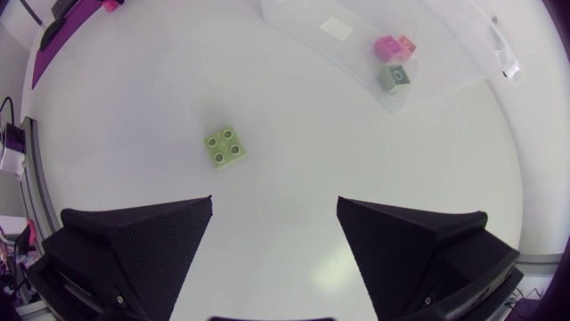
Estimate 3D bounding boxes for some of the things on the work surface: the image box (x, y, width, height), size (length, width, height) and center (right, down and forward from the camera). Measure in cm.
1. light green toy block: [379, 65, 32, 28], [3.5, 3.4, 2.6], [14.1, -10.3, 22.3] cm

